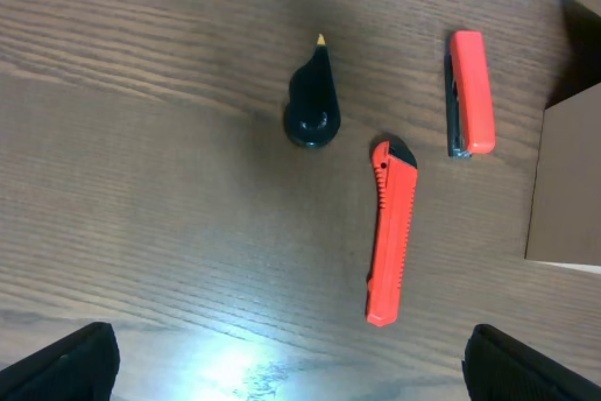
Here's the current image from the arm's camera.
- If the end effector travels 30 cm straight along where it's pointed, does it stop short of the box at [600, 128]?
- No.
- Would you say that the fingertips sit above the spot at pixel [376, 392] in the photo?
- Yes.
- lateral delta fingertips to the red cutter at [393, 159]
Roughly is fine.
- Right 9 cm.
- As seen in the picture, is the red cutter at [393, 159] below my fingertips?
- No.
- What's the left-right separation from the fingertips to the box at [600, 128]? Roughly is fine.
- Right 22 cm.
